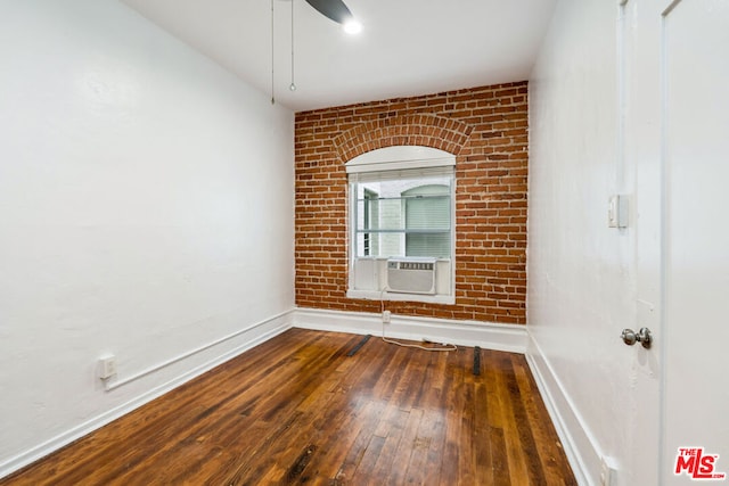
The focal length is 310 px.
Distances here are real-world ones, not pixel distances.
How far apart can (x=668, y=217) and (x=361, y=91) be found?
9.70 ft

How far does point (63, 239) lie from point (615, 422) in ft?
8.97

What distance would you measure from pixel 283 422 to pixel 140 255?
56.7 inches

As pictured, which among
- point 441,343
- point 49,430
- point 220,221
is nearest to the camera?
point 49,430

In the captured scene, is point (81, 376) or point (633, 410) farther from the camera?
point (81, 376)

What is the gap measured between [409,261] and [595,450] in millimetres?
2280

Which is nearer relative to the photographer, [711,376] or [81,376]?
[711,376]

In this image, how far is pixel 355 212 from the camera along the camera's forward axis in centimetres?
376

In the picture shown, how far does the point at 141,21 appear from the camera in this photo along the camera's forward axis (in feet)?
6.83

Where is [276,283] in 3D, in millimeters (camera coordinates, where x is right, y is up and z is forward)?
(-998, -464, 3520)

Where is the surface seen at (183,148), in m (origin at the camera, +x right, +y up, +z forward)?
(-1.39, 0.73, 2.39)

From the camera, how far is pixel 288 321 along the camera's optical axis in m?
3.75

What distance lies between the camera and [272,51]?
2.53 m

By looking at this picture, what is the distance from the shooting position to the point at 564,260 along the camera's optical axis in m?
1.82

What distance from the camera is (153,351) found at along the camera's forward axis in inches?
85.8

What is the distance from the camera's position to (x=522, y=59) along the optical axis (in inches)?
104

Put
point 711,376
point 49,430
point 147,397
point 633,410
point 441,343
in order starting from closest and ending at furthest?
point 711,376
point 633,410
point 49,430
point 147,397
point 441,343

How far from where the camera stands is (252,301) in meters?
3.15

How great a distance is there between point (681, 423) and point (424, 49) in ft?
8.74

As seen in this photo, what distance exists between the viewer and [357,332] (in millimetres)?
3580

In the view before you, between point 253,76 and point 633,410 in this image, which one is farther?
point 253,76

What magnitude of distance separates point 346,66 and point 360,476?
9.73ft

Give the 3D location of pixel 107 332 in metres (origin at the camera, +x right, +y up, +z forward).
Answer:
(-1.57, -0.55, 1.91)
